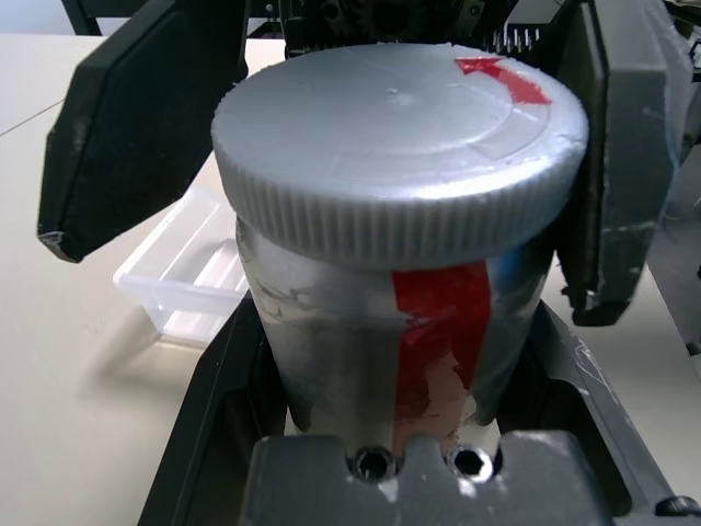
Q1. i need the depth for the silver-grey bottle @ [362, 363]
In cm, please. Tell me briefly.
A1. Looks like 7 cm.

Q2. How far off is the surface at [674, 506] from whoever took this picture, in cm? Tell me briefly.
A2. The surface at [674, 506] sits about 6 cm away.

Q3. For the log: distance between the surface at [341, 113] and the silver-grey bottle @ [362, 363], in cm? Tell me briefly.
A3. ~4 cm

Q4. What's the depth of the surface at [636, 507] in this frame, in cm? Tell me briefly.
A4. About 6 cm.

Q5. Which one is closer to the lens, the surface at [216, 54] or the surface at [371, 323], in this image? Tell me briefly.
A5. The surface at [371, 323] sits closer.

